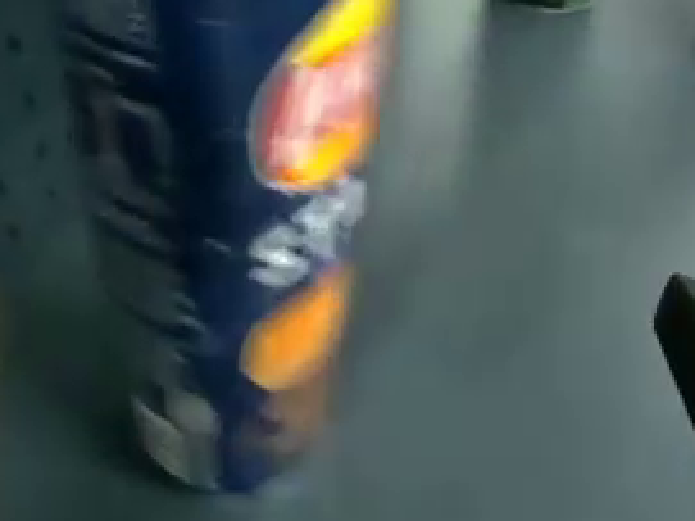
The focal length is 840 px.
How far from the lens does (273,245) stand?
0.623 feet

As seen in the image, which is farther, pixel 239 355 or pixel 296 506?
pixel 296 506

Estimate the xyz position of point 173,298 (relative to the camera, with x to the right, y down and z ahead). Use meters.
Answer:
(-0.043, 0.010, 0.203)

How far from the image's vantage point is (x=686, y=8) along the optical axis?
51.4cm

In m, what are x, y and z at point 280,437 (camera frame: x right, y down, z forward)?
(-0.021, 0.055, 0.256)

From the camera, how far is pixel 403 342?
13.20 inches

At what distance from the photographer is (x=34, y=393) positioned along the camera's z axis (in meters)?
0.306

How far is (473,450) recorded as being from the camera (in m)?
0.303

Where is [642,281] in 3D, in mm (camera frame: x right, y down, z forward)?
(123, 10, 364)

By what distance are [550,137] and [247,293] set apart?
0.268m

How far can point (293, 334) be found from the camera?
22.0 centimetres

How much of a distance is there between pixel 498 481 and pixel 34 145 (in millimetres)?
227

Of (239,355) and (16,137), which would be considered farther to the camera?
(16,137)

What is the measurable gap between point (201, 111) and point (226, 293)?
0.053 meters

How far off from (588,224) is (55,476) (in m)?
0.251

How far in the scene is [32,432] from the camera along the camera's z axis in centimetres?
29.5

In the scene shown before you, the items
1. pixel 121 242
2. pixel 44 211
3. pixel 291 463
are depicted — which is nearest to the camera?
pixel 121 242

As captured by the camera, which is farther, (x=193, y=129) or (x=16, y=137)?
(x=16, y=137)

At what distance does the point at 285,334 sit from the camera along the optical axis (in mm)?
218

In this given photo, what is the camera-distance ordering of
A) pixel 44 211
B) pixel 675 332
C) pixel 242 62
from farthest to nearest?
pixel 44 211 > pixel 242 62 > pixel 675 332

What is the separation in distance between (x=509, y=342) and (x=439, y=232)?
0.065m

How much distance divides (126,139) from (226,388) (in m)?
0.084

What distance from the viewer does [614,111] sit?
44.5 cm
